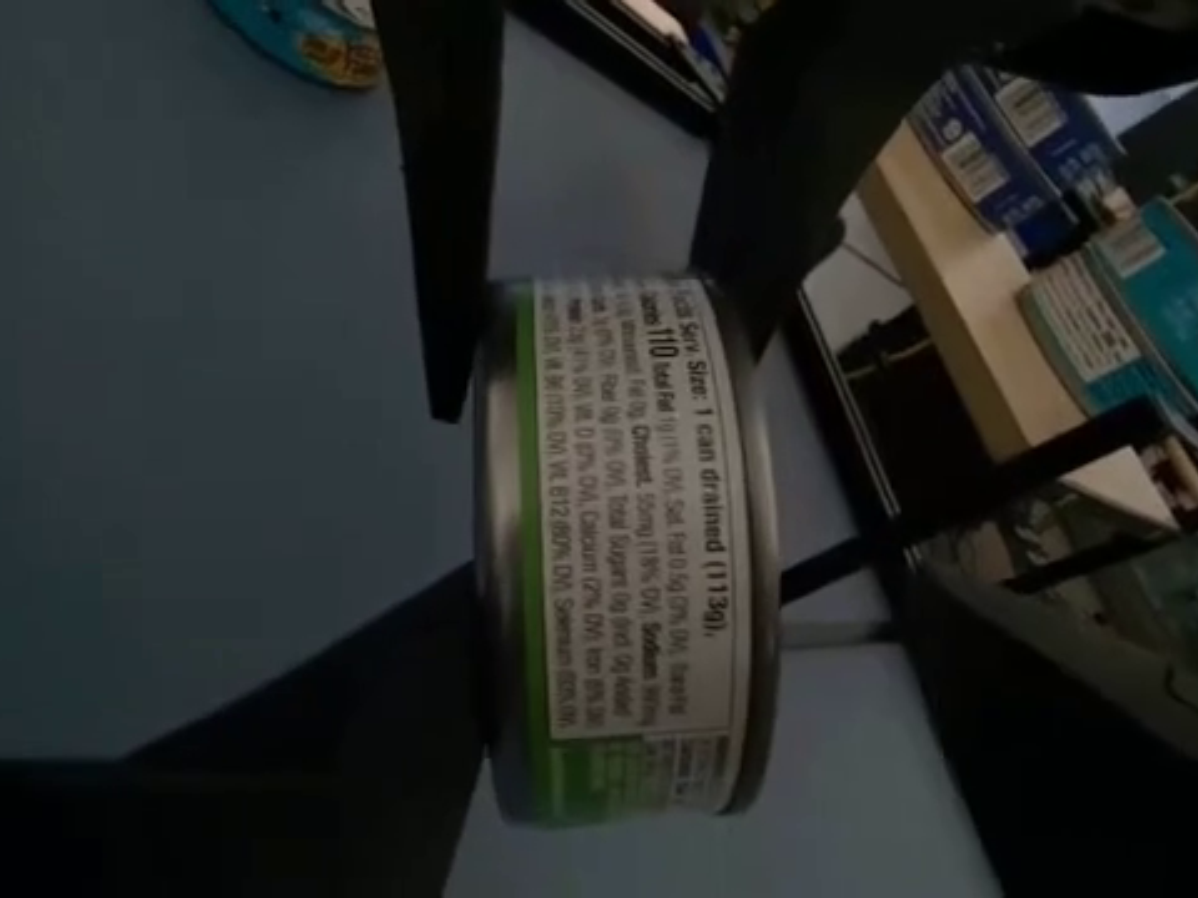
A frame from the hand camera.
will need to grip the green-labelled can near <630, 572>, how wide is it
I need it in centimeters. 3 cm
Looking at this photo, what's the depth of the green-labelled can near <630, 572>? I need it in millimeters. 90 mm
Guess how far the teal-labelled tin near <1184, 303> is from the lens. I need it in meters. 0.30 m
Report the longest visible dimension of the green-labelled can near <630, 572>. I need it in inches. 3 in
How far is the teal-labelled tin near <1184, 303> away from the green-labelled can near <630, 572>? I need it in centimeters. 30 cm
